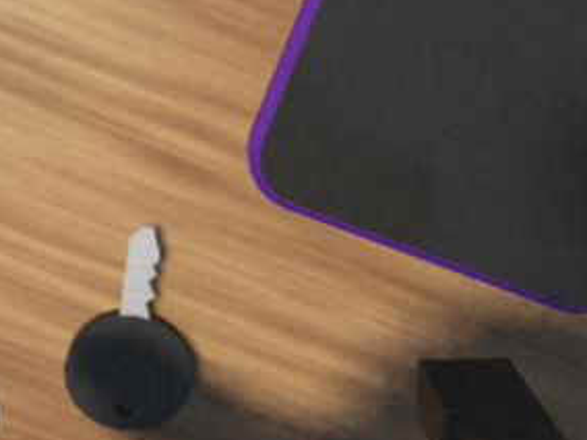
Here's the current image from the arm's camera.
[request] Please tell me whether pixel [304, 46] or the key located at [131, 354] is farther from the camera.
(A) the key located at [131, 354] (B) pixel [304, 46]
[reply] A
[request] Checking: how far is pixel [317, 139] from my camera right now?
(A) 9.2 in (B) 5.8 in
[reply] B
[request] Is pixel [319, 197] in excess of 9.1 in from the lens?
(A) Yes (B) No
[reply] B
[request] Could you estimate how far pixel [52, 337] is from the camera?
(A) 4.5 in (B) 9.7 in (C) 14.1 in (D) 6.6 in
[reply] D
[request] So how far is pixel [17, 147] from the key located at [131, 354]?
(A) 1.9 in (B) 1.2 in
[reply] A
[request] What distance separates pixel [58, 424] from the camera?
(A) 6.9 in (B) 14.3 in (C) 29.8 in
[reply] A
